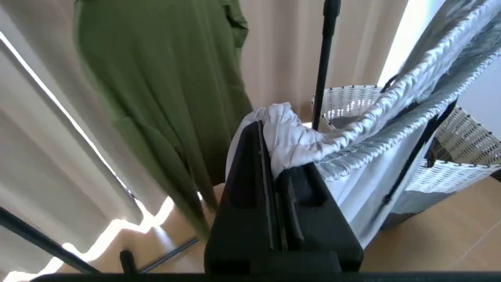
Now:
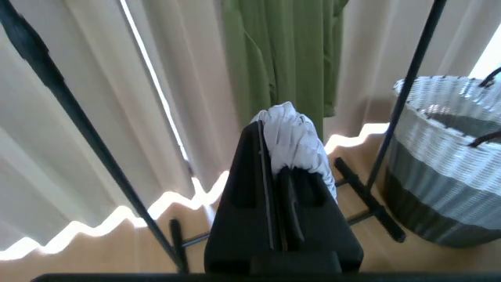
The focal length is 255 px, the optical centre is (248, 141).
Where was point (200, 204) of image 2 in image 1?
[149, 226]
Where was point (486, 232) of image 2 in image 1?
[399, 216]
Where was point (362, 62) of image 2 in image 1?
[284, 75]
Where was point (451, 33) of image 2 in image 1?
[360, 40]
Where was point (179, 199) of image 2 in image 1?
[127, 225]
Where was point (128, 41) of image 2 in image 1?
[32, 93]
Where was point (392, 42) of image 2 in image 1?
[309, 55]
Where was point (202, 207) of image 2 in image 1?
[152, 230]
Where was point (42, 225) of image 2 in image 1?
out of view
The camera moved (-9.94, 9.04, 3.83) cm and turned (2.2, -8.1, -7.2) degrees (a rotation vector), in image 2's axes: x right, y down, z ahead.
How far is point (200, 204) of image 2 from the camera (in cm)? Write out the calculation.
In image 1: (149, 226)
Lens distortion: small
Corrected for the turn = (149, 226) rotated by (-2.2, 8.1, 7.2) degrees = (178, 222)
Disparity in x = 178 − 200 = -22 px
Pixels from centre = 178 − 248 = -70 px
Depth = (focal length × move right − pixels from centre × move ahead) ÷ disparity = (255 × (-9.94) − (-70) × 3.83) ÷ (-22) = (-2534.7 − (-268.1)) ÷ (-22) = -2266.6 ÷ (-22) = 103.0 cm
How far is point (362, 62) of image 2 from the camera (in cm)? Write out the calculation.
In image 1: (284, 75)
Lens distortion: small
Corrected for the turn = (284, 75) rotated by (-2.2, 8.1, 7.2) degrees = (329, 91)
Disparity in x = 329 − 362 = -33 px
Pixels from centre = 329 − 248 = 81 px
Depth = (focal length × move right − pixels from centre × move ahead) ÷ disparity = (255 × (-9.94) − 81 × 3.83) ÷ (-33) = (-2534.7 − 310.23) ÷ (-33) = -2844.93 ÷ (-33) = 86.2 cm
